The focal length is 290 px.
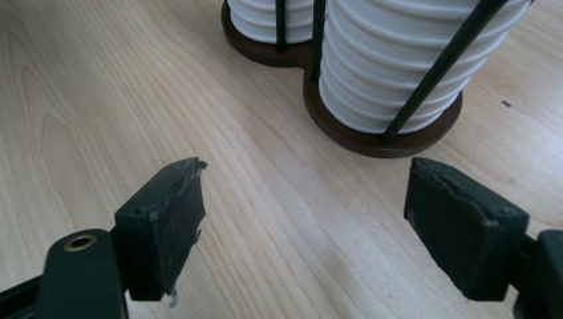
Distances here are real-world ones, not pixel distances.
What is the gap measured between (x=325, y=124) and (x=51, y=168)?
18.6cm

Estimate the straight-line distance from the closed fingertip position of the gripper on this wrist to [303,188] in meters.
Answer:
0.069

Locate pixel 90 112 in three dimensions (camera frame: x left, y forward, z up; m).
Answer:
(0.140, 0.211, 0.035)

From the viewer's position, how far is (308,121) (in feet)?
0.662

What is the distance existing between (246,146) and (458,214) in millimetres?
141

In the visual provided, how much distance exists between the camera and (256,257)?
6.42 inches

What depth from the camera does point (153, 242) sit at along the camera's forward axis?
6.5 centimetres

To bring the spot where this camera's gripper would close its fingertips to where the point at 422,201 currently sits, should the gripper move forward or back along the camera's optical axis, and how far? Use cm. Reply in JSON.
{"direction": "back", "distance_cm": 2.3}

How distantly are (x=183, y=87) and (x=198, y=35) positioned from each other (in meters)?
0.056

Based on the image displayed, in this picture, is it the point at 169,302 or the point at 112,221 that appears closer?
the point at 169,302

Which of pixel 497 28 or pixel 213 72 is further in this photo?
pixel 213 72

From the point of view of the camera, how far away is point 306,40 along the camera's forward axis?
0.216 meters

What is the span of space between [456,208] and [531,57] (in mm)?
227

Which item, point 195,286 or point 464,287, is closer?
point 464,287

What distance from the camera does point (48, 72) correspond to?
0.230 metres

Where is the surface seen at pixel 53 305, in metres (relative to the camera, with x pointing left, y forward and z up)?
(0.038, 0.048, -0.024)

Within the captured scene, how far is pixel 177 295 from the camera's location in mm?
155

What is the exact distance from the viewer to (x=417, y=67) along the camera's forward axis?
125mm

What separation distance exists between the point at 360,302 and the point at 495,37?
139 mm

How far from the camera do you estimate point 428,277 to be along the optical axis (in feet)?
0.510

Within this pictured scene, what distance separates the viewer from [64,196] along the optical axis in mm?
183

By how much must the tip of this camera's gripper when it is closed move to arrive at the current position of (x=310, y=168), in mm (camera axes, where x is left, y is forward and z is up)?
(-10, 74, 1)

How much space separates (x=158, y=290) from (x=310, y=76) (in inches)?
6.69

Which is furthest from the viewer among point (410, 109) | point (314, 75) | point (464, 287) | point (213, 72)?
point (213, 72)

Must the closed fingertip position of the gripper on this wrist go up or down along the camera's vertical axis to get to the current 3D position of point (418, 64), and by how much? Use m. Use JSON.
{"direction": "up", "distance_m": 0.048}

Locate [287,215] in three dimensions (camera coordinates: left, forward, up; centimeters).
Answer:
(-0.4, 17.3, -3.4)

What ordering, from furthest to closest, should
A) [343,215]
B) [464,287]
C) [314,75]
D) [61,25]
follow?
[61,25] > [314,75] > [343,215] > [464,287]
